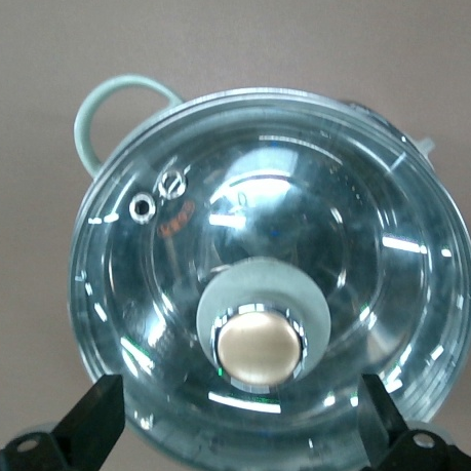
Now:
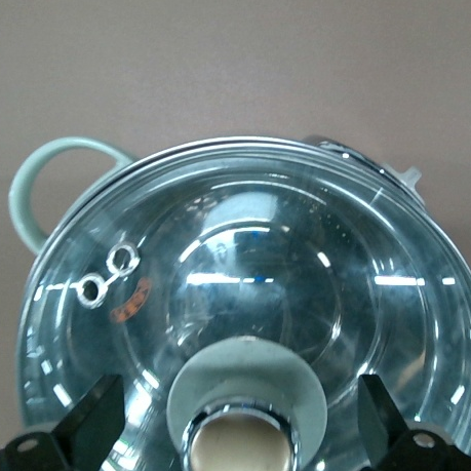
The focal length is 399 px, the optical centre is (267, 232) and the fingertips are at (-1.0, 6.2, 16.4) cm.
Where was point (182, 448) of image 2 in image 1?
[210, 346]
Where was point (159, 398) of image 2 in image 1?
[174, 322]
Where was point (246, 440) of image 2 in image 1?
[265, 337]
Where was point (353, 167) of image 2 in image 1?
[377, 128]
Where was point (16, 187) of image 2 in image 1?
[81, 115]
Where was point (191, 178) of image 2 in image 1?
[234, 122]
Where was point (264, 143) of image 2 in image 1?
[301, 98]
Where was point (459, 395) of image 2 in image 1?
[438, 353]
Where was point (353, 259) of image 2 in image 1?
[364, 219]
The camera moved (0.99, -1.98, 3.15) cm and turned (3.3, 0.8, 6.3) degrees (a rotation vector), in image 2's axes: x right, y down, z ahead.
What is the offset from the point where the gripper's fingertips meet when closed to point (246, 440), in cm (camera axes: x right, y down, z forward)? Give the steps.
Match in image 1: (265, 337)
Lens distortion: small
Without the rotation = (265, 337) rotated by (-3.3, -0.8, -6.3) degrees = (272, 362)
Parallax in y = 362 - 440 = -78 px
Pixels from centre = 362 - 232 = 130 px
Depth = (focal length * move down - pixels from centre * move ahead) / parallax = (399 * (-1.98) - 130 * 3.15) / (-78) = (-790.02 - 409.5) / (-78) = -1199.52 / (-78) = 15.4 cm
Right of the camera = (x - centre x) * depth / focal length = (246 - 267) * 15.4 / 399 = -0.8 cm
Down from the camera = (y - centre y) * depth / focal length = (440 - 232) * 15.4 / 399 = 8.0 cm
Offset = (right, down, depth) - fingertips = (-0.8, 8.0, 15.4) - (-1.0, 6.2, 16.4) = (0.2, 1.8, -1.0) cm
If I closed now, would that point be between the fingertips? maybe
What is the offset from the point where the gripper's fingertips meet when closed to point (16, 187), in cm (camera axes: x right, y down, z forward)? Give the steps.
Match in image 1: (81, 115)
Lens distortion: small
Without the rotation = (81, 115) rotated by (-3.3, -0.8, -6.3) degrees = (66, 160)
Parallax in x = 66 - 16 = 50 px
Pixels from centre = 66 - 267 = -201 px
Depth = (focal length * move right - pixels from centre * move ahead) / parallax = (399 * 0.99 - (-201) * 3.15) / 50 = (395.01 - (-633.15)) / 50 = 1028.16 / 50 = 20.6 cm
Right of the camera: about -13.1 cm
Down from the camera: about -2.4 cm
Offset = (right, down, depth) - fingertips = (-13.1, -2.4, 20.6) - (-1.0, 6.2, 16.4) = (-12.1, -8.6, 4.2) cm
If I closed now, would that point be between the fingertips? no
